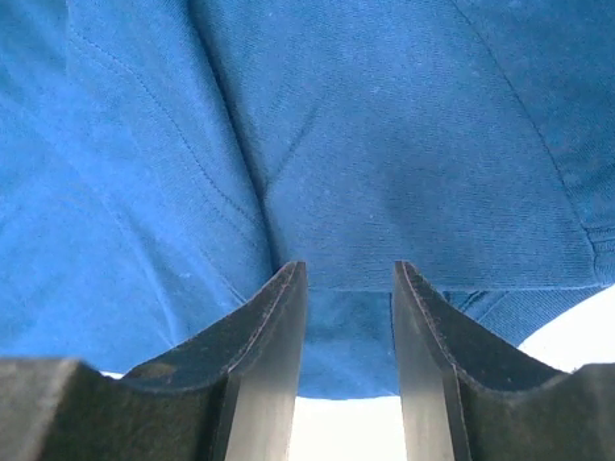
* **jaw tips to the t-shirt near (501, 88) forward along the gripper's axis (centimeters):** 5
* **the t-shirt near (501, 88) left or right of hand:** right
